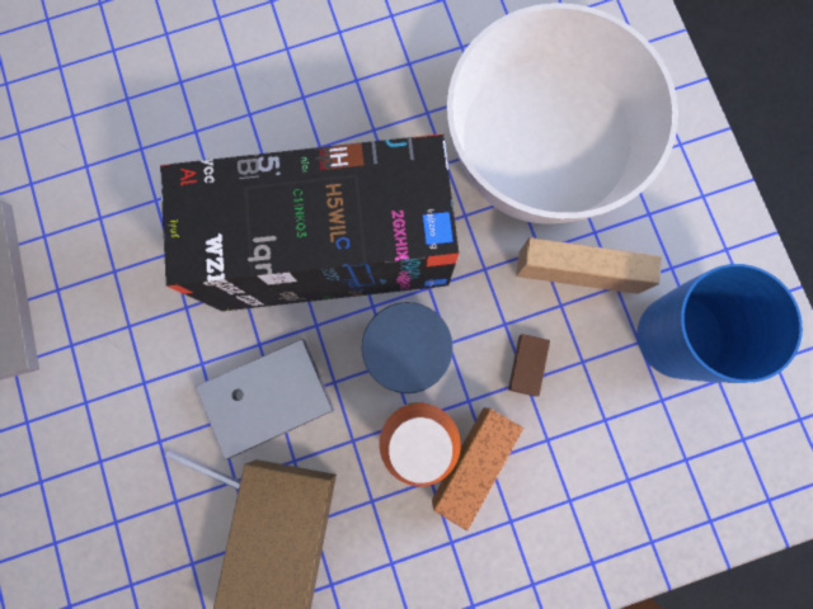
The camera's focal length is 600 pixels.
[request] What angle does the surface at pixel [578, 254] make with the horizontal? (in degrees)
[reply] 0
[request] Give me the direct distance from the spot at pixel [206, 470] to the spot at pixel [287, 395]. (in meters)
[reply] 0.074
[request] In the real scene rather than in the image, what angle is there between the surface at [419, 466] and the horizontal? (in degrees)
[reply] 0
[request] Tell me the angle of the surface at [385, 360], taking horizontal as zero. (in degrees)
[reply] 0
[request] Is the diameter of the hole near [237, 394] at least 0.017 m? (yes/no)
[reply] No.
